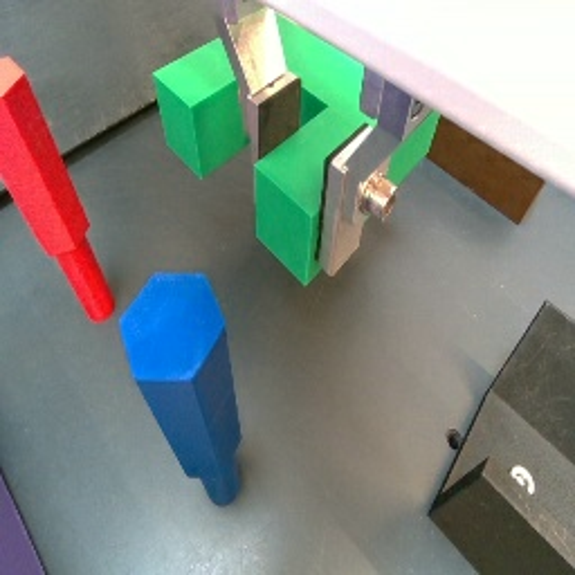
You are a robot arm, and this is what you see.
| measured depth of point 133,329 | 7.4 centimetres |
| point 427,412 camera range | 17.3 centimetres |
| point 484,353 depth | 18.9 centimetres |
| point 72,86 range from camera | 24.2 centimetres |
